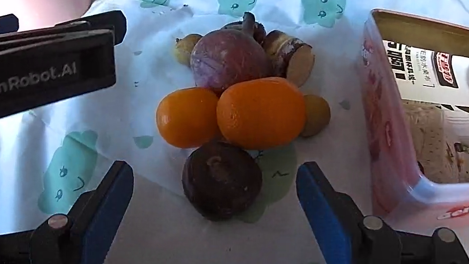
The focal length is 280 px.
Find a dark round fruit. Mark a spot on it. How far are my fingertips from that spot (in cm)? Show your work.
Where the fingertips would meet: at (215, 169), depth ≈ 12.9 cm
Dark round fruit: at (222, 180), depth ≈ 12.4 cm
Forward = object depth − fingertip depth = 12.4 − 12.9 = -0.5 cm
Right of the fingertips ≈ 0.3 cm
Down from the fingertips ≈ 0.4 cm
Straight-line distance = √(forward² + right² + down²) = √((-0.5)² + 0.3² + 0.4²) = 0.7 cm
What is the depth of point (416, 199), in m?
0.089
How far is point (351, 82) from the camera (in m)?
0.193
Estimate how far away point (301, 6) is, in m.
0.252
